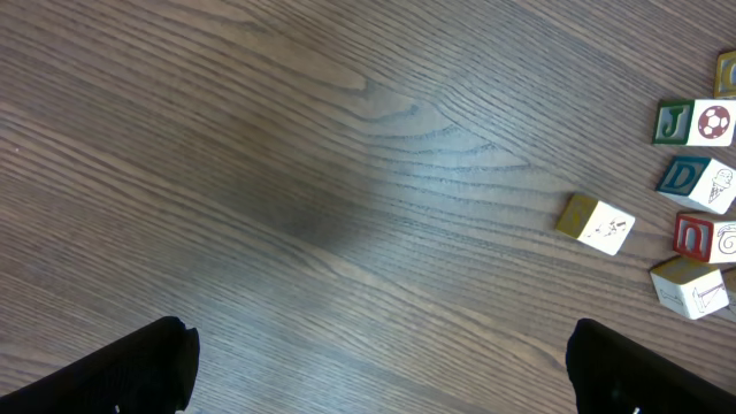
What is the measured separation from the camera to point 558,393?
31.0 centimetres

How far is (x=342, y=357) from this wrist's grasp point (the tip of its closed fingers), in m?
0.214

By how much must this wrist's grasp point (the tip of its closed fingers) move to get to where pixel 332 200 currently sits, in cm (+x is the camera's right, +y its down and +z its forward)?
(-2.5, -3.9, 17.3)

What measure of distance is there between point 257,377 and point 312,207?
14.3cm

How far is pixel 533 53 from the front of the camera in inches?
10.16

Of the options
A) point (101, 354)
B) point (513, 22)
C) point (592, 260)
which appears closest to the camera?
point (101, 354)

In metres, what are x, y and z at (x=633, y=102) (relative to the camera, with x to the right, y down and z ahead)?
(0.191, -0.076, 0.268)

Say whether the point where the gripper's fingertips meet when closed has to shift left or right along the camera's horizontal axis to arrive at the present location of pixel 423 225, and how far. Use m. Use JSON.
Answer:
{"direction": "right", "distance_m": 0.041}

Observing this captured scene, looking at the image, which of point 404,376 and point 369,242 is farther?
point 404,376

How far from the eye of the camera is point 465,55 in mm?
256

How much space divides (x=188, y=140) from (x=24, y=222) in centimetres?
13.0

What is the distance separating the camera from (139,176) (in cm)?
25.7

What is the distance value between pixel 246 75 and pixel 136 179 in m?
0.106

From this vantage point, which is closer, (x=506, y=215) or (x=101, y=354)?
(x=101, y=354)

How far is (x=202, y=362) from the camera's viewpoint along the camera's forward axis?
0.286m

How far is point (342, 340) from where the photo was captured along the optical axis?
289 mm

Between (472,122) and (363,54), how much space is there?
0.089m

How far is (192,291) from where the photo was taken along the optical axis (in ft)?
0.901

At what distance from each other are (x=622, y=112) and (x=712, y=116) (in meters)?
0.049

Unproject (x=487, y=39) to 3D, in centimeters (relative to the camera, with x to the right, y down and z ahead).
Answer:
(8.0, -11.5, 25.5)

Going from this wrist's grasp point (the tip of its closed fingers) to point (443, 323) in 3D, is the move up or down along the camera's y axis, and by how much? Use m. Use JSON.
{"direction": "down", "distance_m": 0.057}

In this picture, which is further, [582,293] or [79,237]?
[582,293]

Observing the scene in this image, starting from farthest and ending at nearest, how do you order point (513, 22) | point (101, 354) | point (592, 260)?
1. point (592, 260)
2. point (513, 22)
3. point (101, 354)

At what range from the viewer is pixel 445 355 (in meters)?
0.297

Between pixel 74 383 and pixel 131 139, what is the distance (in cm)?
23.1

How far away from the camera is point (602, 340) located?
7.9 centimetres

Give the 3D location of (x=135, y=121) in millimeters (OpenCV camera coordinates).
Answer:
(-159, -59, 250)
